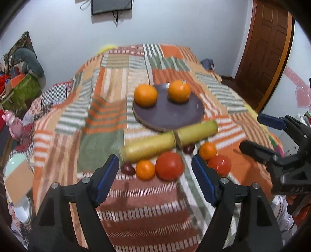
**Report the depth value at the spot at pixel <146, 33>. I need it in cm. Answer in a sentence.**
The spot at pixel <146, 33> is at a depth of 102 centimetres.

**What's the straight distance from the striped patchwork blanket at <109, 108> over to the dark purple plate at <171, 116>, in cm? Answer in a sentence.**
The 3D distance between the striped patchwork blanket at <109, 108> and the dark purple plate at <171, 116> comes to 17 centimetres.

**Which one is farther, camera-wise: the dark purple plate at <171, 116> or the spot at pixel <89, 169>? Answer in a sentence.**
Of the dark purple plate at <171, 116> and the spot at pixel <89, 169>, the one farther from the camera is the dark purple plate at <171, 116>.

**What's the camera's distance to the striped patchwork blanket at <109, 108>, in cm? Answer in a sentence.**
From where the picture was taken, the striped patchwork blanket at <109, 108> is about 32 centimetres away.

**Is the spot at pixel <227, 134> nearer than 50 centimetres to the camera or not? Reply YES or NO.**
YES

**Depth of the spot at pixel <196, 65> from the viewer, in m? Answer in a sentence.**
Measured from the camera, the spot at pixel <196, 65> is 0.56 metres away.

